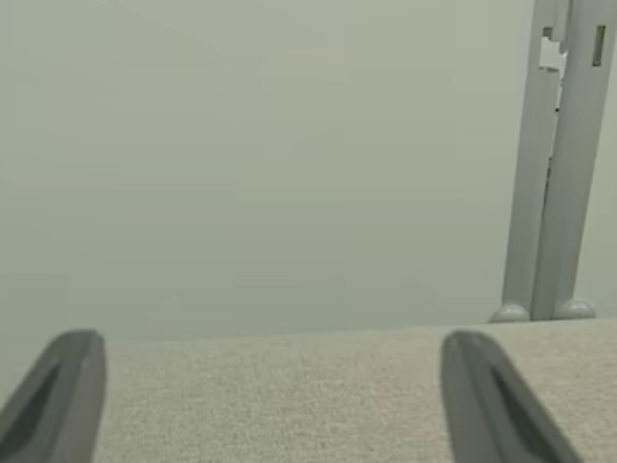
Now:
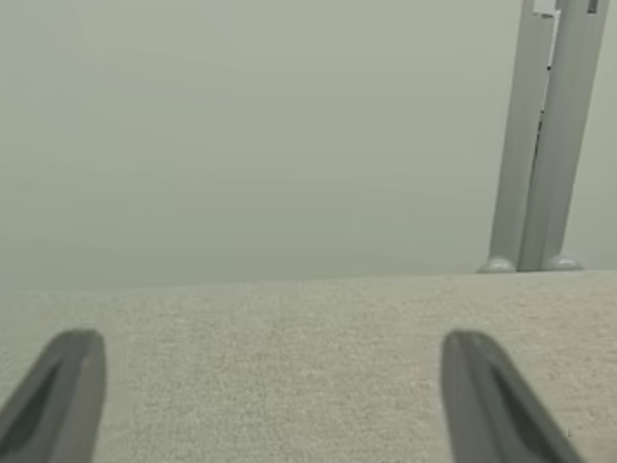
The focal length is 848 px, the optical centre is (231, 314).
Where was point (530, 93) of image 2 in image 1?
[538, 143]
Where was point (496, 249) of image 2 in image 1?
[508, 296]
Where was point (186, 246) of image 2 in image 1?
[205, 296]
